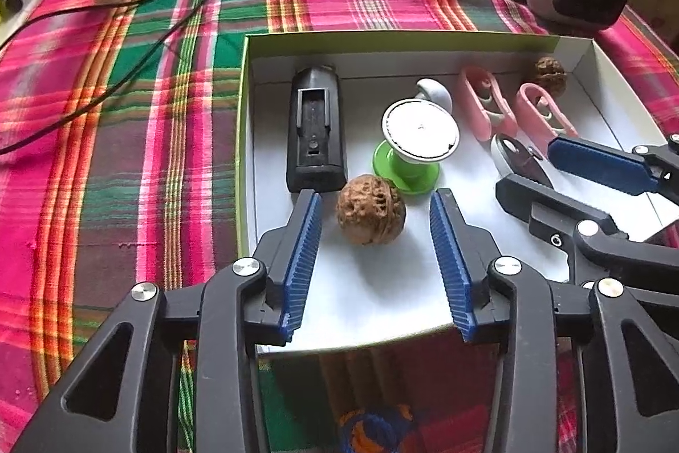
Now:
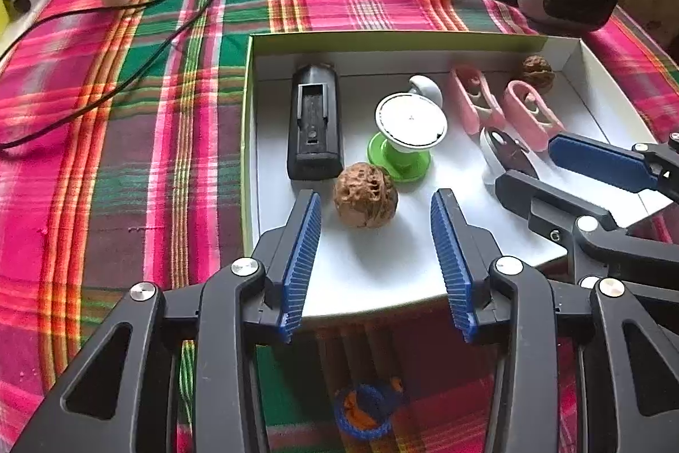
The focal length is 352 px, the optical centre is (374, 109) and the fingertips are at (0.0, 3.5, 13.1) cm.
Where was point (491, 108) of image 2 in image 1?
[503, 113]
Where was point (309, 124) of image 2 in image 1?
[310, 133]
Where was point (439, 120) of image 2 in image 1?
[450, 129]
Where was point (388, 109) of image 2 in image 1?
[396, 117]
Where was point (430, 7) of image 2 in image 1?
[436, 4]
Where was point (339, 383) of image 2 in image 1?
[345, 408]
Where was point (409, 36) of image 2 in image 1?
[414, 36]
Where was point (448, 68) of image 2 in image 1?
[457, 70]
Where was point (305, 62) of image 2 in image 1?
[306, 64]
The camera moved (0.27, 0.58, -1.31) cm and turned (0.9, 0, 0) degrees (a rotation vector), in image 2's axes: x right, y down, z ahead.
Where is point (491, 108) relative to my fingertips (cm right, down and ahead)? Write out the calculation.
Same point in image 1: (503, 113)
Lens distortion: too large to triangulate
Depth ~ 20.1 cm
Right of the camera ~ 6.9 cm
Down from the camera ~ -0.1 cm
From the fingertips = (right, down, depth) - fingertips = (6.9, -0.1, 20.1) - (0.0, 3.5, 13.1) = (6.9, -3.6, 7.0) cm
Would the fingertips close on that exact spot? no
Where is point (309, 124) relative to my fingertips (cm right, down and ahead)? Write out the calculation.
Same point in image 1: (310, 133)
Lens distortion: small
Corrected for the turn = (310, 133) rotated by (-0.9, 0, 0) degrees = (310, 139)
Disparity in y = 139 - 124 = 15 px
Pixels from centre = 139 - 109 = 30 px
Depth = (focal length * move down - pixels from centre * move ahead) / disparity = (352 * 0.58 - 30 * (-1.31)) / 15 = (204.16 - (-39.3)) / 15 = 243.46 / 15 = 16.2 cm
Right of the camera = (x - centre x) * depth / focal length = (309 - 374) * 16.2 / 352 = -3.0 cm
Down from the camera = (y - centre y) * depth / focal length = (124 - 109) * 16.2 / 352 = 0.7 cm
From the fingertips = (right, down, depth) - fingertips = (-3.0, 0.7, 16.2) - (0.0, 3.5, 13.1) = (-3.0, -2.8, 3.1) cm
Would the fingertips close on that exact spot? no
